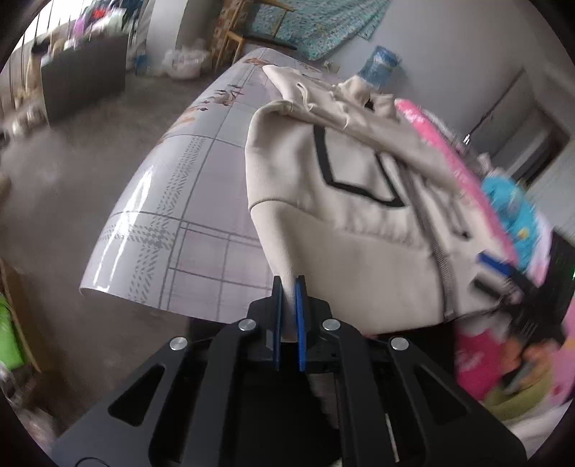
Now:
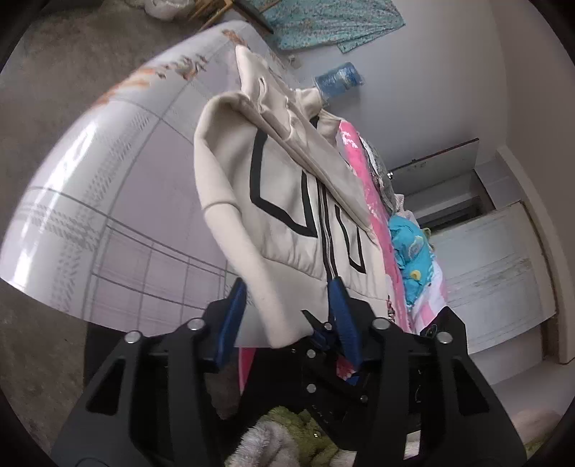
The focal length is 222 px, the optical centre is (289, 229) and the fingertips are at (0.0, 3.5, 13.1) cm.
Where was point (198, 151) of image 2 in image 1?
[248, 158]
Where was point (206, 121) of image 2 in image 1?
[254, 131]
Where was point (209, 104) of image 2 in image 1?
[254, 117]
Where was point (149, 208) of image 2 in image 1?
[221, 207]
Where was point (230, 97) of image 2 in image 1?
[273, 106]
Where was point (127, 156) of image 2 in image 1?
[190, 172]
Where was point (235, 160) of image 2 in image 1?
[301, 153]
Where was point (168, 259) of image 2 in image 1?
[247, 247]
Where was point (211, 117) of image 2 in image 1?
[259, 126]
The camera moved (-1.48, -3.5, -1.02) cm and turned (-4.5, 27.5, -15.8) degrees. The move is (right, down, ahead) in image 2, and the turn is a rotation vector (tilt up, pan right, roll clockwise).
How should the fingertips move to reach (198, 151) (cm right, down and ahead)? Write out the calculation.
Match in image 1: (248, 158)
Lens distortion: large, but it has little effect on this depth
Without the rotation = (248, 158) rotated by (4.5, -27.5, 15.8) degrees = (146, 92)
Shift in y = 92 − 151 = -59 px
Pixels from centre = 92 − 229 = -137 px
Depth = (focal length × move down − pixels from centre × move ahead) ÷ shift = (222 × (-3.5) − (-137) × (-1.02)) ÷ (-59) = (-777 − 139.74) ÷ (-59) = -916.74 ÷ (-59) = 15.5 cm
Right of the camera ≈ -7.1 cm
Down from the camera ≈ -6.1 cm
From the fingertips = (right, down, depth) − fingertips = (-7.1, -6.1, 15.5) − (0.0, 3.5, 13.1) = (-7.1, -9.6, 2.4) cm
Is that point where the fingertips would close? no
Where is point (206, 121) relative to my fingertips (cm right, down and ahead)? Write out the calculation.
Match in image 1: (254, 131)
Lens distortion: too large to triangulate
Depth by eye ≈ 17.6 cm
Right of the camera ≈ -7.6 cm
Down from the camera ≈ -9.9 cm
From the fingertips = (right, down, depth) − fingertips = (-7.6, -9.9, 17.6) − (0.0, 3.5, 13.1) = (-7.6, -13.4, 4.5) cm
Is that point where the fingertips would close? no
